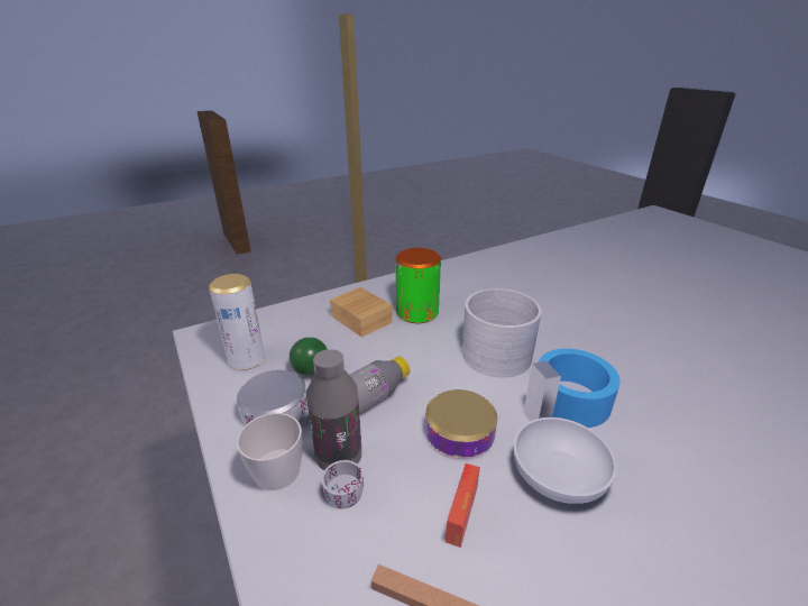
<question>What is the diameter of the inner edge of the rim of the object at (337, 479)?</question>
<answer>3.8 cm</answer>
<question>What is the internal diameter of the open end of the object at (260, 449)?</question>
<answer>6.2 cm</answer>
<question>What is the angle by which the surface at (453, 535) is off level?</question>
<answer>90°</answer>
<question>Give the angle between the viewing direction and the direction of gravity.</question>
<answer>59°</answer>
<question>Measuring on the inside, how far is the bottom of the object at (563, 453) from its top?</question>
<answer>2.9 cm</answer>
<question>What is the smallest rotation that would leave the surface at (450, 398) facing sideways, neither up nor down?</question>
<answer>90°</answer>
